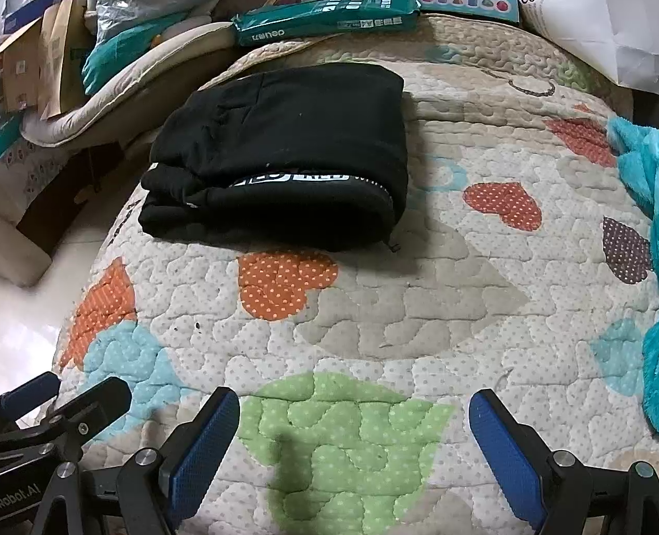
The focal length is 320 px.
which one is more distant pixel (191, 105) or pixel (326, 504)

pixel (191, 105)

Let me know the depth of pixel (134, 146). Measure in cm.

121.5 centimeters

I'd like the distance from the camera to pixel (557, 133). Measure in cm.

26.1 centimeters

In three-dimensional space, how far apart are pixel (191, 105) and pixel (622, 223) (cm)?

38.7 centimeters

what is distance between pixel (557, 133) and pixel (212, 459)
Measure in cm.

39.7 centimeters

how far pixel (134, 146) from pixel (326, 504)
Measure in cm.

159.2 centimeters

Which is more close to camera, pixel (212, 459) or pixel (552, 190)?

pixel (212, 459)

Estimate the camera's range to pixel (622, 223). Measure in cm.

18.7 centimeters

